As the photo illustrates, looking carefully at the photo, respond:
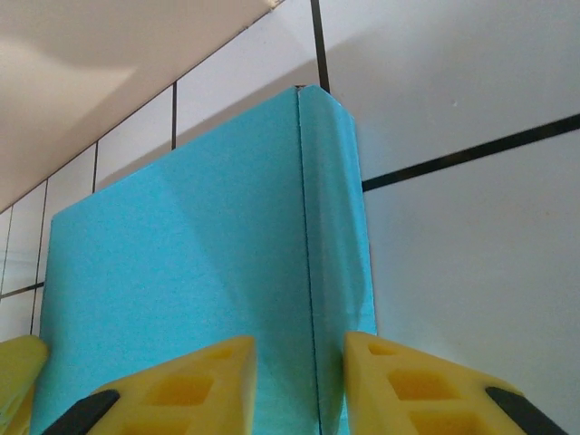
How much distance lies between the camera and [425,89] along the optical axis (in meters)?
0.113

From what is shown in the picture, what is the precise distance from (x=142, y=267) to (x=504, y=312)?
127mm

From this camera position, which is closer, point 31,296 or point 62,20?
point 62,20

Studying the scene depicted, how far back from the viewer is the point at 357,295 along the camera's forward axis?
0.105m

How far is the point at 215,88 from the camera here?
18.4 cm

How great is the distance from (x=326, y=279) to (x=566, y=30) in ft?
0.294

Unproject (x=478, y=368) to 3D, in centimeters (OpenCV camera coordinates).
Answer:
(4.9, 3.8, 9.2)

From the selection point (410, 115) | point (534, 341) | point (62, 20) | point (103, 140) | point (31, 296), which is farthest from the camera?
point (31, 296)

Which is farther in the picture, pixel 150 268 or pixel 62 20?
pixel 62 20

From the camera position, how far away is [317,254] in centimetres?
9.5

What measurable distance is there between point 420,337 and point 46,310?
201 millimetres

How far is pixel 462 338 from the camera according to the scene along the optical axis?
96mm

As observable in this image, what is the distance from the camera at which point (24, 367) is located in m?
0.173

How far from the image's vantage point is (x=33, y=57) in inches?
7.31

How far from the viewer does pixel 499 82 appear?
10.0cm

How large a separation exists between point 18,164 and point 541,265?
36.6 centimetres

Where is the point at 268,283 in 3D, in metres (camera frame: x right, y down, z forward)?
(-0.006, 0.018, 0.103)

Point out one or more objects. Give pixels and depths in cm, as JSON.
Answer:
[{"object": "paper box", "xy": [182, 263], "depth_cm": 12.9}]
